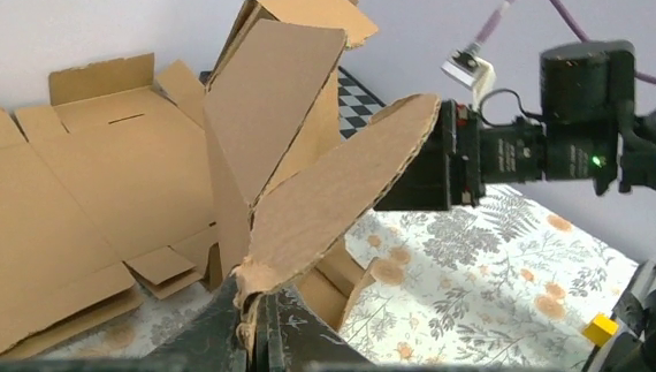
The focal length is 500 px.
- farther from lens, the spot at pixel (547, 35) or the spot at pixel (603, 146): the spot at pixel (547, 35)
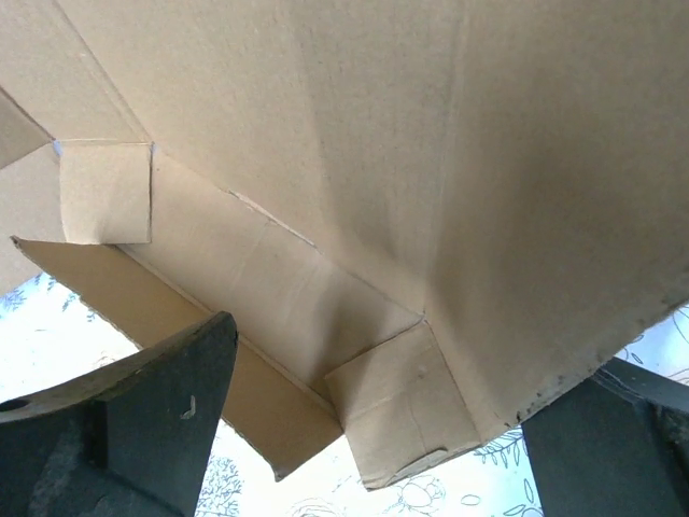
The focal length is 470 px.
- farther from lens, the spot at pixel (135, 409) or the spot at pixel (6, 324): the spot at pixel (6, 324)
